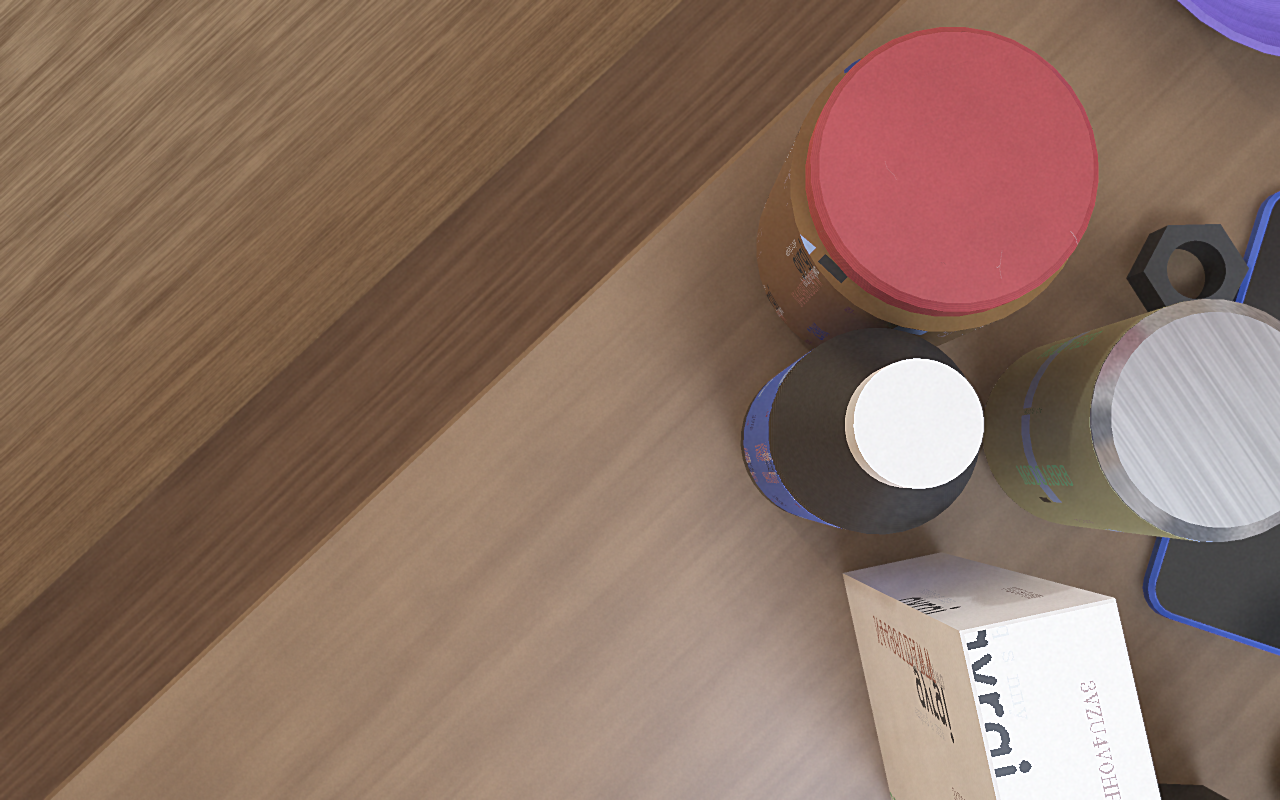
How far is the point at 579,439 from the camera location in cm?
47.5

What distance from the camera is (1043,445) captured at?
1.314 feet

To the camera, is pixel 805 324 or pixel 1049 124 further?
pixel 805 324

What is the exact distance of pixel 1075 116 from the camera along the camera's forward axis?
0.347 meters

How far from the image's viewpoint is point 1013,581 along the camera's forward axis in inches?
14.16

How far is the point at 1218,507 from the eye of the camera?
0.352 meters

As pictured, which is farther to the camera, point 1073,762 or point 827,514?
point 827,514

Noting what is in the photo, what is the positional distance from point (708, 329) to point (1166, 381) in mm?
171

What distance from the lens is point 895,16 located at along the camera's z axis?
48.3cm

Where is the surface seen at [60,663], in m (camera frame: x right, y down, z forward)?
(-0.581, 0.264, 1.321)

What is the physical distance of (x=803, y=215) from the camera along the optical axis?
36.4 cm

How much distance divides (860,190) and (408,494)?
0.210 metres

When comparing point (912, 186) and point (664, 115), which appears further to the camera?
point (664, 115)

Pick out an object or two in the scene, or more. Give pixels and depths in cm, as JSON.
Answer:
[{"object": "nut", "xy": [1203, 246], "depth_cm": 46.6}, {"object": "bottle", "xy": [865, 433], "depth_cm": 30.3}]

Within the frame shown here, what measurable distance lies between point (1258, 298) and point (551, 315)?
92.6 centimetres

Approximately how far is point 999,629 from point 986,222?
0.110 meters

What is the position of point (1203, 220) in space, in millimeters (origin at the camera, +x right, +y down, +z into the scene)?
(205, -65, 479)

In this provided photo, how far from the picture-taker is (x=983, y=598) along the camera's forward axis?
0.340 metres
